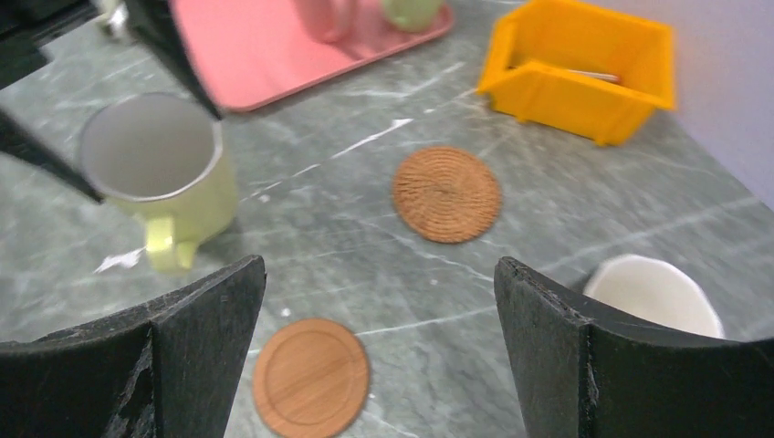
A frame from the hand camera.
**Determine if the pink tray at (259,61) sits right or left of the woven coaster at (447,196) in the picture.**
Left

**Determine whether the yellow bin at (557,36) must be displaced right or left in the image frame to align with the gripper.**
Left

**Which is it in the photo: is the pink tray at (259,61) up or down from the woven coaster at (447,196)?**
Up

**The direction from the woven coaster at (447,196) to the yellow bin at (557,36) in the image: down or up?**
Up

